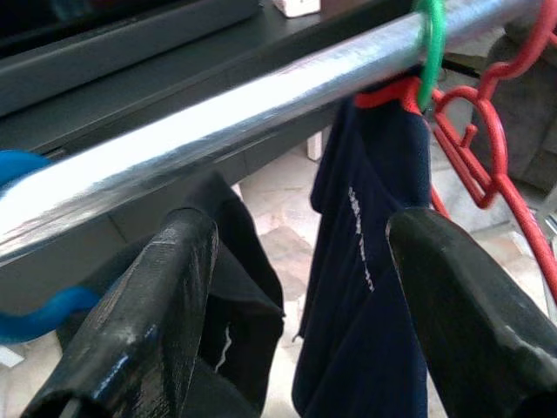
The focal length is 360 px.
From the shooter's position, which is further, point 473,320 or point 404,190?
point 404,190

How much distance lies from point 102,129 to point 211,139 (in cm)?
63.3

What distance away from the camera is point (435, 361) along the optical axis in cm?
7.6

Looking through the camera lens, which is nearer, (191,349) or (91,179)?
(191,349)

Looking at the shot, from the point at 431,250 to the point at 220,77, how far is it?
760mm

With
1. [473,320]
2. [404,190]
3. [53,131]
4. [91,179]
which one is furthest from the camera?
[53,131]

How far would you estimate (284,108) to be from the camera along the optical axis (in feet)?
0.39

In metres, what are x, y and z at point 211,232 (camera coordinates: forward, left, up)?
(0.103, 0.021, -0.007)

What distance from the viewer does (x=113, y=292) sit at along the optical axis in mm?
64

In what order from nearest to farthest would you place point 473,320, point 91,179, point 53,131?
1. point 473,320
2. point 91,179
3. point 53,131

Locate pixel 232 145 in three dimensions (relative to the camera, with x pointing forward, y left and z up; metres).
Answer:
(0.118, 0.017, 0.021)

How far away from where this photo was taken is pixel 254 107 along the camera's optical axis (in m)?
0.12

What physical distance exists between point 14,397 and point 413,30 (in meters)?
1.15

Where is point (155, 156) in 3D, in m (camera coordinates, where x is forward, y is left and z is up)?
(0.106, 0.038, 0.016)

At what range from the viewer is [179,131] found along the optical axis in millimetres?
109

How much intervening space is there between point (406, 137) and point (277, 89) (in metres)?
0.07

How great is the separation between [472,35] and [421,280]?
0.383 ft

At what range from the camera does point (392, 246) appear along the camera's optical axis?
3.98 inches

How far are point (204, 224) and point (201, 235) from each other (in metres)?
0.01

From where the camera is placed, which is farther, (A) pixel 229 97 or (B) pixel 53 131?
(B) pixel 53 131

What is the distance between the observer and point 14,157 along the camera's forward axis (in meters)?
0.10

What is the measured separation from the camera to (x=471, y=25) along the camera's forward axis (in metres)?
0.14

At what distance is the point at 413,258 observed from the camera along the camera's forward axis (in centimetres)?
8.6
